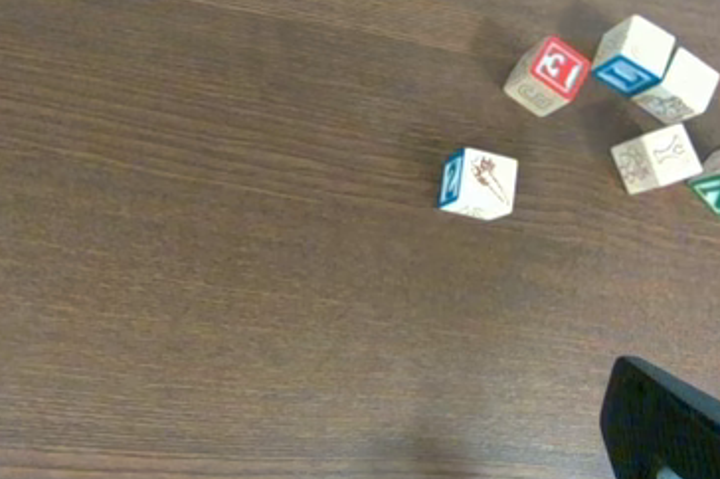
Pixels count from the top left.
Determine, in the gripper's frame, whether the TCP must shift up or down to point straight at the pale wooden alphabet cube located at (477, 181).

Down.

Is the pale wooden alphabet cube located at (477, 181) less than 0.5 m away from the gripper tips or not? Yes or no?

Yes.

